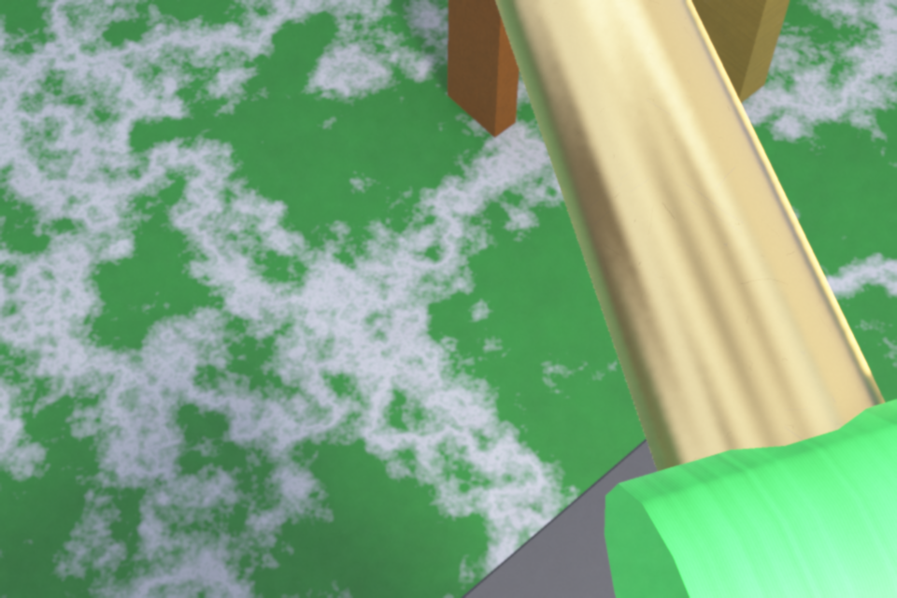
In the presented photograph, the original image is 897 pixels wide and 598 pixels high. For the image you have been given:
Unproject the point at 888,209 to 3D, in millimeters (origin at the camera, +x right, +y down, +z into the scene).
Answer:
(590, -120, 2026)

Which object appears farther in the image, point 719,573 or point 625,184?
point 625,184

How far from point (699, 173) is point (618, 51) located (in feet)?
0.164

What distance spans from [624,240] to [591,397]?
60.30 inches

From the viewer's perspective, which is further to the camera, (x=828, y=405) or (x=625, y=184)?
(x=625, y=184)

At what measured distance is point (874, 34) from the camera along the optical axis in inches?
85.66

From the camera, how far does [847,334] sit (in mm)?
348

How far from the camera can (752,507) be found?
29.6 cm

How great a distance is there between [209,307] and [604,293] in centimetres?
161.3

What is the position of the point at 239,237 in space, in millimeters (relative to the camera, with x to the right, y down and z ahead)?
(-277, -81, 2002)

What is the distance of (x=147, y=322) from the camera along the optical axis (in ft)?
6.360

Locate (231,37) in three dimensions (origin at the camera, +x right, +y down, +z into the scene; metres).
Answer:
(-0.312, -0.375, 2.170)

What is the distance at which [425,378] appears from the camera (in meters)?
1.899

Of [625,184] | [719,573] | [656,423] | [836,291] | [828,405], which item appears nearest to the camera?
[719,573]

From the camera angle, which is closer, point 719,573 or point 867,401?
point 719,573

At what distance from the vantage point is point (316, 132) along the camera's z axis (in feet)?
6.850

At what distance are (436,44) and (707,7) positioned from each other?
1.287 feet

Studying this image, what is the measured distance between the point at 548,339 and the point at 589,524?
3.409ft

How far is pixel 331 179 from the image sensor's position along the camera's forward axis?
2049 mm

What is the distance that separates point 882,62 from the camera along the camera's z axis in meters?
2.150

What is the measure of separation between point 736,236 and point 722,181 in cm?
1.8

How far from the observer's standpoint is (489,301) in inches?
76.98

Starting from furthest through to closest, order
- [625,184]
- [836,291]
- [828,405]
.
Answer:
1. [836,291]
2. [625,184]
3. [828,405]
